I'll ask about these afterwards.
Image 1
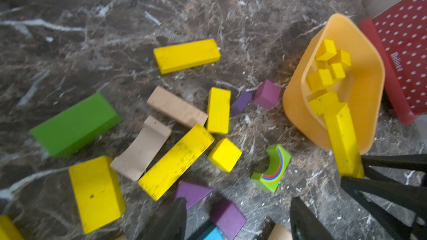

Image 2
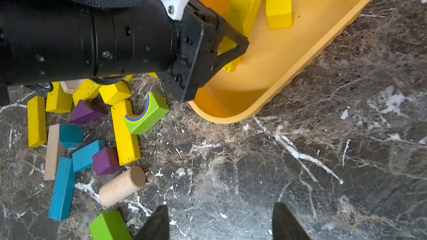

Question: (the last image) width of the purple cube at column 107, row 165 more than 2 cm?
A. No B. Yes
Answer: B. Yes

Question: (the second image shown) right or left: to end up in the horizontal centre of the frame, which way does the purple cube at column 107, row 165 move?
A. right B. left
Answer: A. right

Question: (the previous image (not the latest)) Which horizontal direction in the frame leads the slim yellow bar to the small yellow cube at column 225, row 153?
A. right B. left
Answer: A. right

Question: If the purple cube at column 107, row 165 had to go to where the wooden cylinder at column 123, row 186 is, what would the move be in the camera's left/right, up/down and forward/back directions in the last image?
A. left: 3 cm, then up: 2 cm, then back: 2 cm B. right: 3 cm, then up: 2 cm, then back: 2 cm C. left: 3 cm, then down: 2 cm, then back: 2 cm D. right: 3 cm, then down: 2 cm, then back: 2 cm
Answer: D. right: 3 cm, then down: 2 cm, then back: 2 cm

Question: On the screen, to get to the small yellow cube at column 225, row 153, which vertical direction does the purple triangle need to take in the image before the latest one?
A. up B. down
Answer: A. up

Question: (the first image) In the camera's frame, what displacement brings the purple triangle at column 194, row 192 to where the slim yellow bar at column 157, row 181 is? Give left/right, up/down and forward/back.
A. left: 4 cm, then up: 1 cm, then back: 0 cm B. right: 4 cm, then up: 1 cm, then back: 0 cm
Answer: A. left: 4 cm, then up: 1 cm, then back: 0 cm

